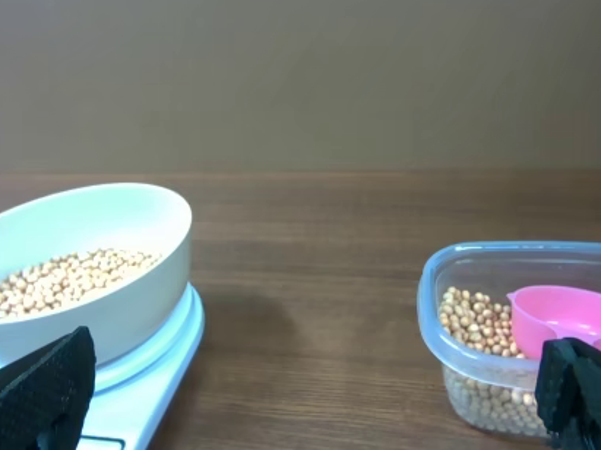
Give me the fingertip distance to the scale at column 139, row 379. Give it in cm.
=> 25.6 centimeters
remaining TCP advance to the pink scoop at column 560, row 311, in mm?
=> 176 millimeters
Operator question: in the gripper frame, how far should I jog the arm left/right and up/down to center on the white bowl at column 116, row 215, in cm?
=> 17.6 centimeters to the left, then 11.5 centimeters down
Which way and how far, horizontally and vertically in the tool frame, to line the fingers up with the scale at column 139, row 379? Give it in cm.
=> 12.0 centimeters to the left, then 16.8 centimeters down
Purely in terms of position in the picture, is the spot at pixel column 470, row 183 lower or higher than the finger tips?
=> higher
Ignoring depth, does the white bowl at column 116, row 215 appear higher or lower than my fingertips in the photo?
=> higher
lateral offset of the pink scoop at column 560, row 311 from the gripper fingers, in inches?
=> 6.0 inches to the right
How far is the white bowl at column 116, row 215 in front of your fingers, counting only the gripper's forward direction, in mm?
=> 276 millimeters
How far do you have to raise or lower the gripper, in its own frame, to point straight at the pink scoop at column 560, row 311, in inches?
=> 5.2 inches down
